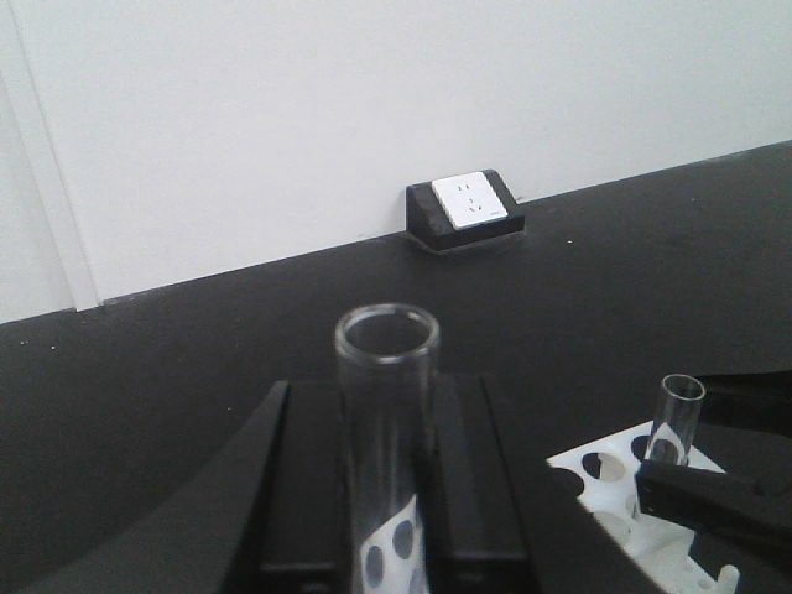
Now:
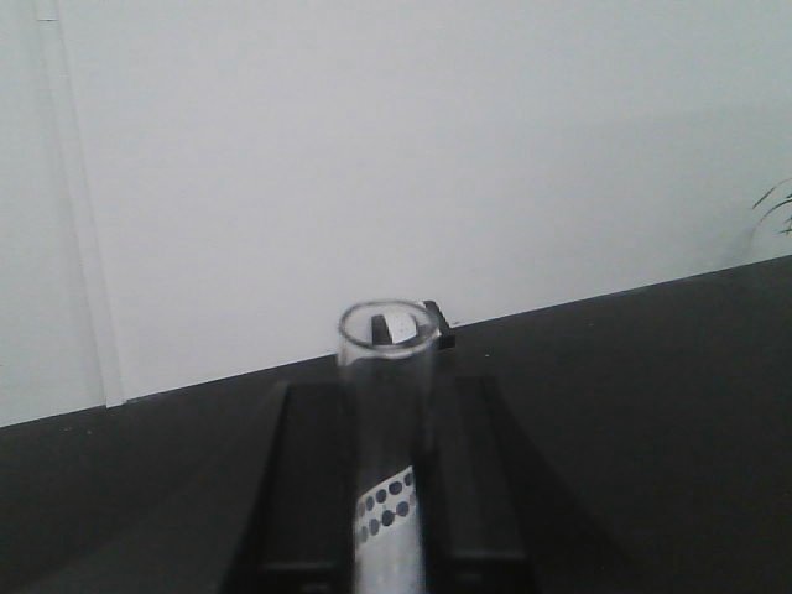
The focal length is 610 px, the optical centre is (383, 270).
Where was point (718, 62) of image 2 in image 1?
out of view
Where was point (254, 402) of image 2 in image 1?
[271, 306]
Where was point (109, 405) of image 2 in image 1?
[80, 308]
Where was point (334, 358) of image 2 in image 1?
[369, 245]
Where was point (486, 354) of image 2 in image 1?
[566, 240]
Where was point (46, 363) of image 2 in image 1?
out of view
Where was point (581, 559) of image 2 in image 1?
on the gripper
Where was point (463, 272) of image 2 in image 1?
[532, 133]
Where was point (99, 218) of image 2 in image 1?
[33, 47]
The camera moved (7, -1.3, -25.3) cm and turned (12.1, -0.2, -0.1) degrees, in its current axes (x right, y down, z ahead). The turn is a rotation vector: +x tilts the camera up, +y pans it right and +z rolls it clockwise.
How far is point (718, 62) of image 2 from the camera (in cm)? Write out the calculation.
Match in image 1: out of view, so can't triangulate
Depth ≈ 133.0 cm
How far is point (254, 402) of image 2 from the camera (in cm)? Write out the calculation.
Match in image 1: (271, 306)
Lens distortion: small
Corrected for the turn = (271, 306) rotated by (-12.1, 0.2, 0.1) degrees = (269, 439)
Parallax in y = 439 - 402 = 37 px
Pixels from centre = 439 - 270 = 169 px
Depth = (focal length · move down - pixels from centre · move ahead) / parallax = (610 · (-1.3) - 169 · (-25.3)) / 37 = (-793 - (-4275.7)) / 37 = 3482.7 / 37 = 94.1 cm
